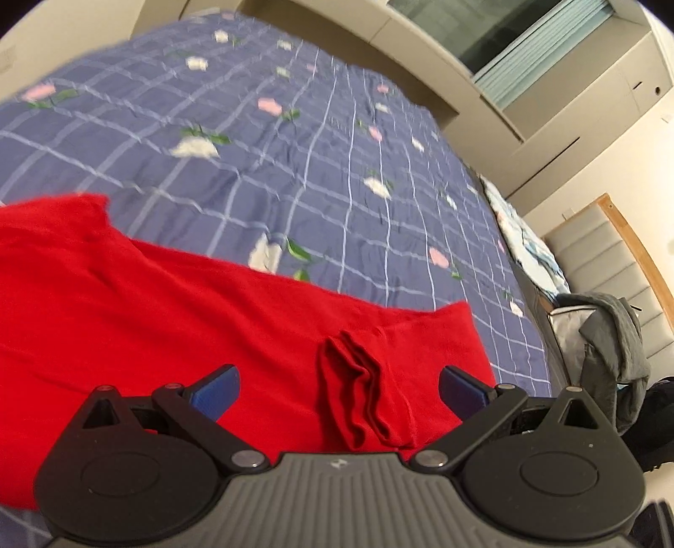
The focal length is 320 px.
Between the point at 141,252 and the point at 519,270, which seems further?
the point at 519,270

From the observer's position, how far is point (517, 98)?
5.467ft

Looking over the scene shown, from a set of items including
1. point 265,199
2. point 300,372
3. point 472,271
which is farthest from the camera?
point 472,271

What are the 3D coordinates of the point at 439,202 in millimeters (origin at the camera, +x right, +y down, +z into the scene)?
(196, -178, 578)

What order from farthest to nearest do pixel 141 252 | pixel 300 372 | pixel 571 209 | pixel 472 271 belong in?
pixel 571 209 → pixel 472 271 → pixel 300 372 → pixel 141 252

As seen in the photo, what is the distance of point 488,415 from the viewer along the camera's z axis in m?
0.076

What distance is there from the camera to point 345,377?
0.222m

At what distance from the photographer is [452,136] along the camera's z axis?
5.247ft

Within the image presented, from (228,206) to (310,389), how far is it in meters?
0.172

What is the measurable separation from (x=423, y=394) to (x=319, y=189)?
265 mm

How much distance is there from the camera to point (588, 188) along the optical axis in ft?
5.170

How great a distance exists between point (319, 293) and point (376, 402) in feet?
0.314

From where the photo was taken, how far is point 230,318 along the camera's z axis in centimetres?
19.4

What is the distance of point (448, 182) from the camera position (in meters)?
0.707

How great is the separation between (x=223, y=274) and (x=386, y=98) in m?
0.930

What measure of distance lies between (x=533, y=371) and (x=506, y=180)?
5.885ft

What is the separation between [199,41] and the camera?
429 millimetres

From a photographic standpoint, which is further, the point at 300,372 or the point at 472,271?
the point at 472,271

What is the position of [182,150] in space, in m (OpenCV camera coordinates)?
(-0.159, -0.143, 0.262)

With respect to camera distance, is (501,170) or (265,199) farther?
(501,170)

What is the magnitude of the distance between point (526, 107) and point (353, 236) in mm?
2141

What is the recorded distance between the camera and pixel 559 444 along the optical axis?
0.179ft

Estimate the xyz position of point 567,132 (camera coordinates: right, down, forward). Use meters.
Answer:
(1.482, -1.042, 1.434)
